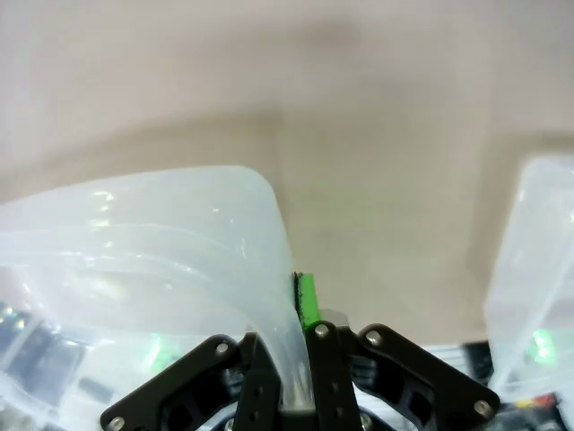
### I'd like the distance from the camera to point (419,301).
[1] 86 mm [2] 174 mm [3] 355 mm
3

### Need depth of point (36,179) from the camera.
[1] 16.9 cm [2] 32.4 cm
2

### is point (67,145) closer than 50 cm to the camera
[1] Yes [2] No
1

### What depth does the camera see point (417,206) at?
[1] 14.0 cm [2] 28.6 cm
2

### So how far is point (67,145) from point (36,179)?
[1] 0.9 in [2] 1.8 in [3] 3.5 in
3

